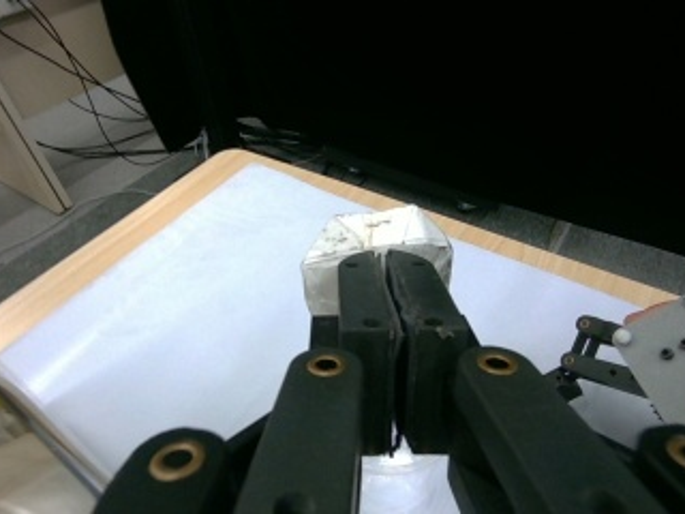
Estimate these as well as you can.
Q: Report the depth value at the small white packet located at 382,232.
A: 13.6 cm.
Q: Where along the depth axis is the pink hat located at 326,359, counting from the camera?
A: I can't answer that: there isn't a pink hat in the photo.
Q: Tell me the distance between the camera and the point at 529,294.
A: 34.5 cm.
